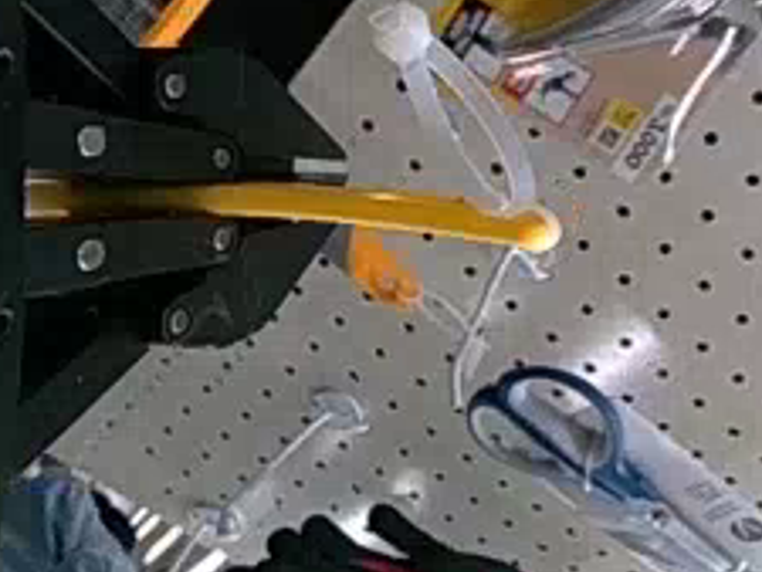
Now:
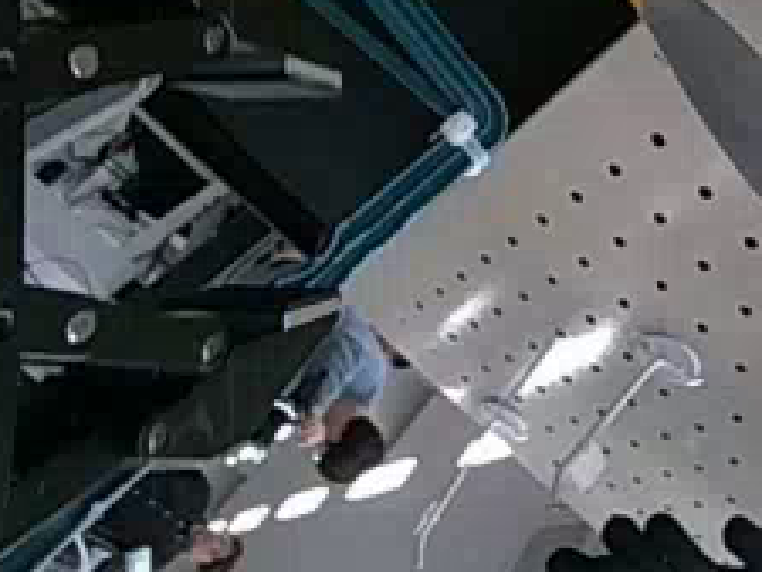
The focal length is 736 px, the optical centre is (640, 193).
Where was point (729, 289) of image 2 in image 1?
[365, 338]
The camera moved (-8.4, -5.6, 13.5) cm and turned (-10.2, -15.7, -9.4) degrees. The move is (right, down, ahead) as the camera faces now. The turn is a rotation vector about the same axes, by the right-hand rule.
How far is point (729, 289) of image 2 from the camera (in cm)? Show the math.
In image 1: (365, 338)
Lens distortion: small
Corrected for the turn = (365, 338) rotated by (10.2, 15.7, 9.4) degrees = (572, 173)
Shift in x = 572 - 729 = -157 px
Pixels from centre = 572 - 640 = -68 px
Depth = (focal length · move right - pixels from centre · move ahead) / shift = (736 · (-8.4) - (-68) · 13.5) / (-157) = (-6182.4 - (-918)) / (-157) = -5264.4 / (-157) = 33.5 cm
